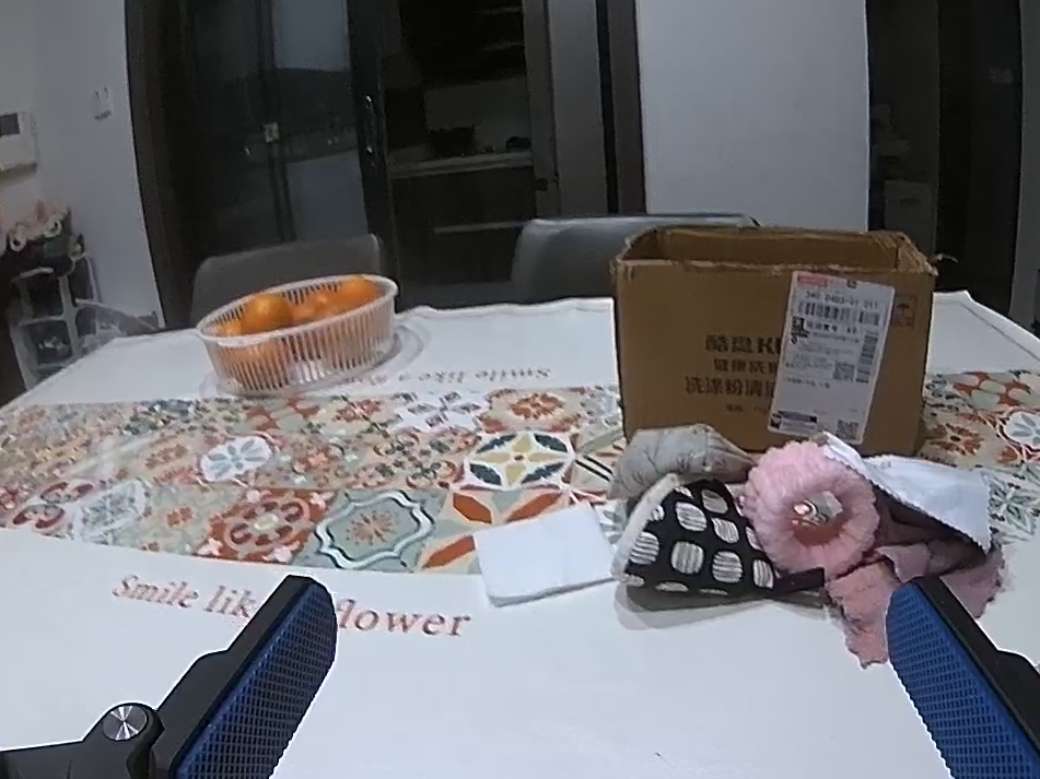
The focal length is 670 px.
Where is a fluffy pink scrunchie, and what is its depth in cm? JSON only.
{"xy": [797, 473], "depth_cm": 35.6}
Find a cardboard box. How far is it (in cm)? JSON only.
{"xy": [701, 301], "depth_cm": 47.7}
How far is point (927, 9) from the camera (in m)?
3.126
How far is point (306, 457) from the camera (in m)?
0.552
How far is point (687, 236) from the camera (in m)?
0.603
